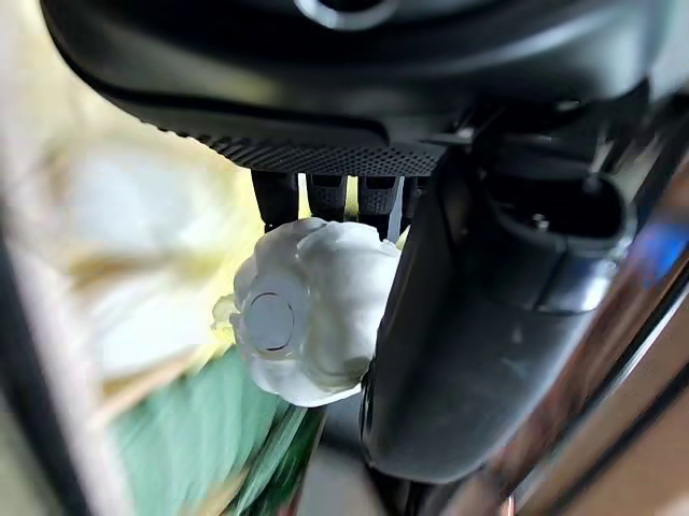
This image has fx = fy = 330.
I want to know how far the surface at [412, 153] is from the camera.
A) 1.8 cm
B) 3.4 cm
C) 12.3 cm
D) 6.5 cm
D) 6.5 cm
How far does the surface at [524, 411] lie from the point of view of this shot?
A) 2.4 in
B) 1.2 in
A) 2.4 in
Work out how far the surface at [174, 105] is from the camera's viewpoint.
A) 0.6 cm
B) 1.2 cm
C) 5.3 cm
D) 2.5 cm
C) 5.3 cm
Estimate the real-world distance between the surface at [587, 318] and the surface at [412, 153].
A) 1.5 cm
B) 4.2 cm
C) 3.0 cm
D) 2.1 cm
B) 4.2 cm
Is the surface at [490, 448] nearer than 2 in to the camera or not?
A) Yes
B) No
B) No
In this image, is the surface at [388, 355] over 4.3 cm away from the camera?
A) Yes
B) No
A) Yes
